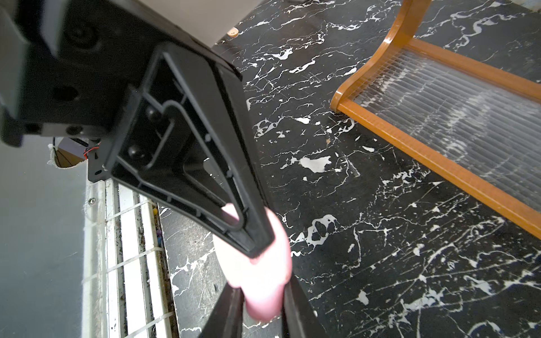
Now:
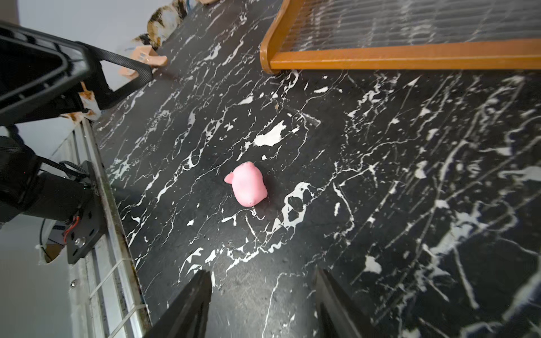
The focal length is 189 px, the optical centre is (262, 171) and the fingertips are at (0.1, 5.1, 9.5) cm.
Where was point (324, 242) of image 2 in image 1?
[334, 268]
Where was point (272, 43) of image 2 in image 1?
[348, 90]
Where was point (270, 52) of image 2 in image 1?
[343, 96]
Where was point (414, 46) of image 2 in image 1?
[449, 162]
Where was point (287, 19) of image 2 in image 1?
[366, 74]
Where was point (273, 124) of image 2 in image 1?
[321, 154]
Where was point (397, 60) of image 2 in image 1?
[435, 165]
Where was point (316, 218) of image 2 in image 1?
[333, 247]
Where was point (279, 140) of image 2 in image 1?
[322, 172]
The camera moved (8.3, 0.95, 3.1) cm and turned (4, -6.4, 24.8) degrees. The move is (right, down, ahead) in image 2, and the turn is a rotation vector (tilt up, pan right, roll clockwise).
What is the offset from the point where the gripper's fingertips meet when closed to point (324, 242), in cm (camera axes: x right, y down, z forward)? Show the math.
Same point in image 1: (334, 268)
Lens distortion: small
Without the rotation = (334, 268) rotated by (-4, 6.4, -24.8) degrees = (403, 243)
Parallax in x = 403 - 324 = 79 px
Pixels from centre = 403 - 262 = 141 px
Depth = (focal length * move right - pixels from centre * move ahead) / parallax = (189 * 8.3 - 141 * 3.1) / 79 = (1568.7 - 437.1) / 79 = 1131.6 / 79 = 14.3 cm
Right of the camera: about 4.7 cm
Down from the camera: about 5.1 cm
From the fingertips = (right, down, depth) - fingertips = (4.7, 5.1, 14.3) - (0.1, 5.1, 9.5) = (4.6, 0.0, 4.8) cm
Between the fingers? no
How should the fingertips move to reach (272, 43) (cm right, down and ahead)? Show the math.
Same point in image 1: (348, 90)
Lens distortion: small
Without the rotation = (348, 90) rotated by (-4, 6.4, -24.8) degrees = (330, 68)
Parallax in x = 330 - 272 = 58 px
Pixels from centre = 330 - 262 = 68 px
Depth = (focal length * move right - pixels from centre * move ahead) / parallax = (189 * 8.3 - 68 * 3.1) / 58 = (1568.7 - 210.8) / 58 = 1357.9 / 58 = 23.4 cm
Right of the camera: about 1.3 cm
Down from the camera: about -14.8 cm
From the fingertips = (right, down, depth) - fingertips = (1.3, -14.8, 23.4) - (0.1, 5.1, 9.5) = (1.2, -19.9, 13.9) cm
Between the fingers? no
